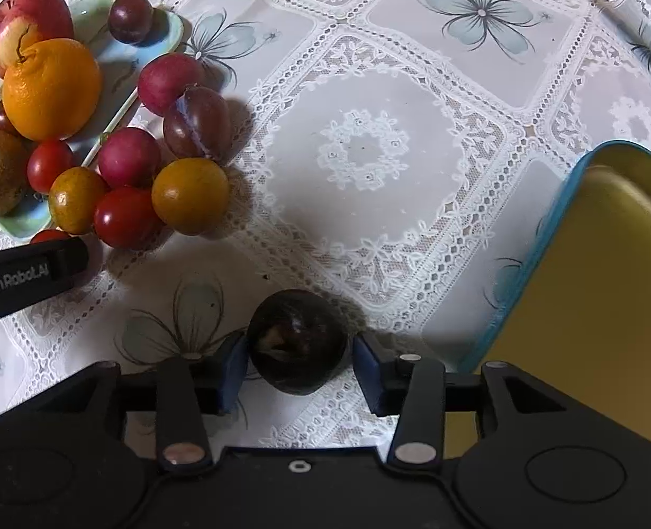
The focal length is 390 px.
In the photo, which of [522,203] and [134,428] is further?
[522,203]

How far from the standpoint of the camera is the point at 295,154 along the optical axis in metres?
0.186

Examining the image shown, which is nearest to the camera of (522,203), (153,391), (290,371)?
(153,391)

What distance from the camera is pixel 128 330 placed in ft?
0.567

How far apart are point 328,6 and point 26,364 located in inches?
10.94

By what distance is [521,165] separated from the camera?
0.574 feet

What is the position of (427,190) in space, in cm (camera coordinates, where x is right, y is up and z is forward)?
(4.7, 3.3, 17.5)

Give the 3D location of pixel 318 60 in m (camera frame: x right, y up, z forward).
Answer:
(-0.003, 0.112, 0.196)

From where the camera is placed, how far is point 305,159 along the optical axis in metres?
0.185

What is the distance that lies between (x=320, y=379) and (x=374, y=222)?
0.248 feet

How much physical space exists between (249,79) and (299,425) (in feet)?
0.589

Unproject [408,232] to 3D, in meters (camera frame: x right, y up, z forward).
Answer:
(0.037, 0.014, 0.171)

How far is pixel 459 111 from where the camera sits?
0.600 ft

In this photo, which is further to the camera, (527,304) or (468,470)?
(527,304)

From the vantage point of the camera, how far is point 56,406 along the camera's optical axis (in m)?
0.064

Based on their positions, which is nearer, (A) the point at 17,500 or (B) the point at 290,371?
(A) the point at 17,500

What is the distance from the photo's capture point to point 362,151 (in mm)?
183

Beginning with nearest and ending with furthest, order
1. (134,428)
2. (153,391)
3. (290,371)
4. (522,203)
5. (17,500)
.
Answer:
(17,500) → (153,391) → (290,371) → (134,428) → (522,203)

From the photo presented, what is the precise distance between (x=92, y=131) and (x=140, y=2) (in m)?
0.094

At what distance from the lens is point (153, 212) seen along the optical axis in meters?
0.177

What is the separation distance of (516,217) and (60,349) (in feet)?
0.785

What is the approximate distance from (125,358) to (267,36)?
194mm

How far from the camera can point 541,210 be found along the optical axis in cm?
17.1
